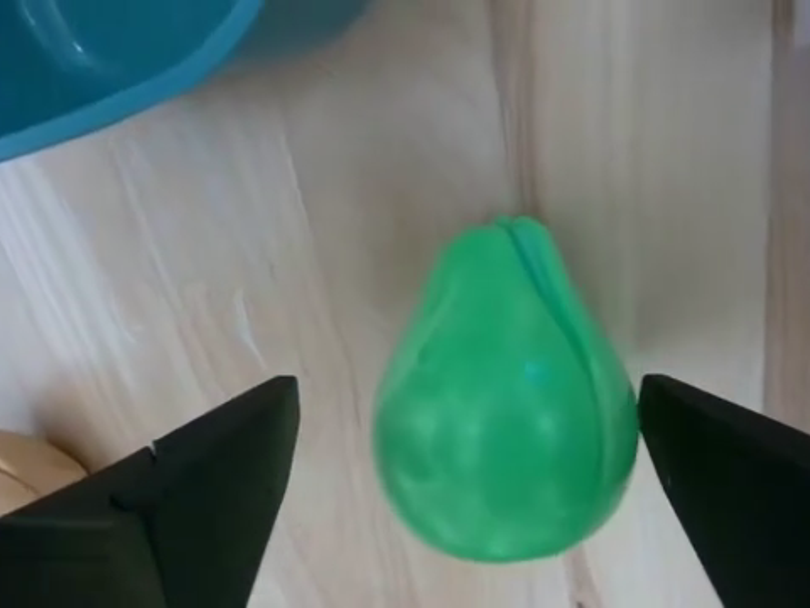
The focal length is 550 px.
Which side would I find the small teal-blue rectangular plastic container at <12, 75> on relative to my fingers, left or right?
left
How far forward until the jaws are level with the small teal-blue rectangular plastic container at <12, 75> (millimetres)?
19
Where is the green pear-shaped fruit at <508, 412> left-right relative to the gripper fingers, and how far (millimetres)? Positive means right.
+5
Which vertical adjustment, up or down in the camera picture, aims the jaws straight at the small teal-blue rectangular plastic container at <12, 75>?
up
